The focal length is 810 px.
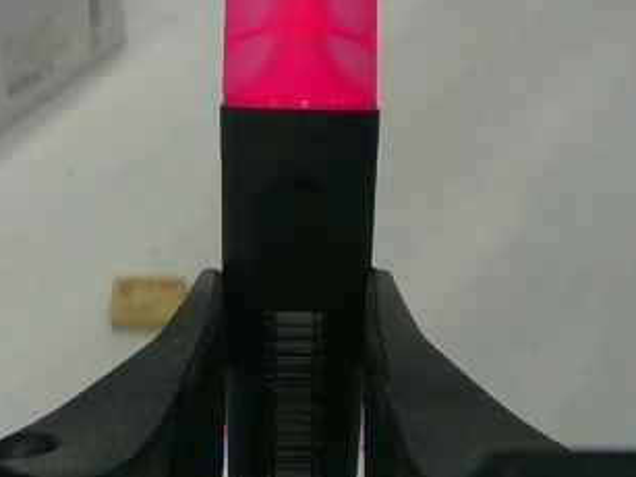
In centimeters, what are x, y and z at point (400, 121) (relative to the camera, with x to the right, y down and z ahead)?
(4.7, -6.6, 45.2)

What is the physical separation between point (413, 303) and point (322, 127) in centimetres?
27.7

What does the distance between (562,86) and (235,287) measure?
39.5 cm

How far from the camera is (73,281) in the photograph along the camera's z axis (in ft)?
1.26

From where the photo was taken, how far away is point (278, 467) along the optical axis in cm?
13.7

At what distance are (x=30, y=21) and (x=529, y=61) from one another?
0.940 ft

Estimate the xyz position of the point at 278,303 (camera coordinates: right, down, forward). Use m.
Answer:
(-0.006, 0.010, 0.131)

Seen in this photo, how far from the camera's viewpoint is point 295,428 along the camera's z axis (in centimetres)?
13.5

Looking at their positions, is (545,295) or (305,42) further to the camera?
(545,295)

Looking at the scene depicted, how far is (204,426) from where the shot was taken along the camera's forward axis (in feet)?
0.33

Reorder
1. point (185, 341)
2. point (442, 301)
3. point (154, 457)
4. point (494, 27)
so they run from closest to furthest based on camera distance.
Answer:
point (154, 457), point (185, 341), point (442, 301), point (494, 27)

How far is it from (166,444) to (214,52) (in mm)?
410

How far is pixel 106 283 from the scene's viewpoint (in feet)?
1.26

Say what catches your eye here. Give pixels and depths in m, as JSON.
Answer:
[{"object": "highlighter", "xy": [299, 193], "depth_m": 0.127}]

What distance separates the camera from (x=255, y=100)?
0.12 m

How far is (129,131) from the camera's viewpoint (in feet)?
1.42

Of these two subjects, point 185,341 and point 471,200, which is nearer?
point 185,341

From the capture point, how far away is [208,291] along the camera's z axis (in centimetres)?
13.6
